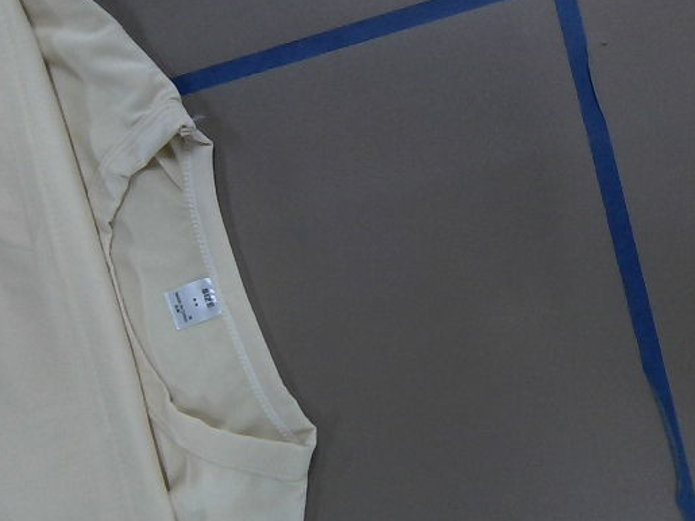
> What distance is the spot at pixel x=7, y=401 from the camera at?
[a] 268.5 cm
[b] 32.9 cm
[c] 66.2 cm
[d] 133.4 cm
[b] 32.9 cm
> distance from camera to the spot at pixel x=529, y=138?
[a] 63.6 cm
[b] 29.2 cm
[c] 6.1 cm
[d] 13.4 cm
[b] 29.2 cm
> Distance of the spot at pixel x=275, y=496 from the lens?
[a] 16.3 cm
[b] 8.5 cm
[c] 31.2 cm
[c] 31.2 cm
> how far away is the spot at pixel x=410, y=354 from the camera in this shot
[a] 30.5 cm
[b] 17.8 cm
[a] 30.5 cm
